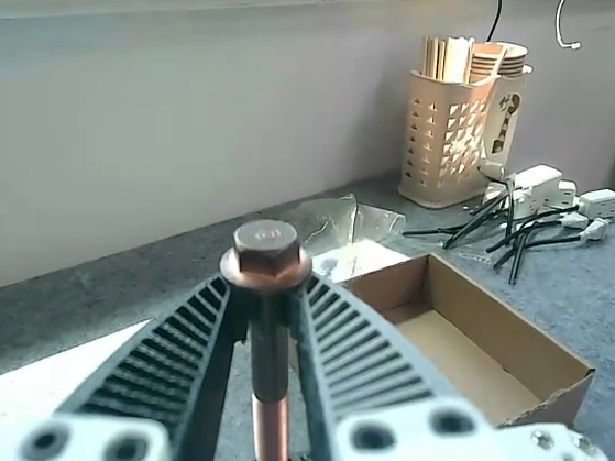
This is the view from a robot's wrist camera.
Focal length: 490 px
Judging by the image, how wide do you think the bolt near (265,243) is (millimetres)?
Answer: 15
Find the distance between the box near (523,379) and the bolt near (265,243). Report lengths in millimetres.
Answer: 332
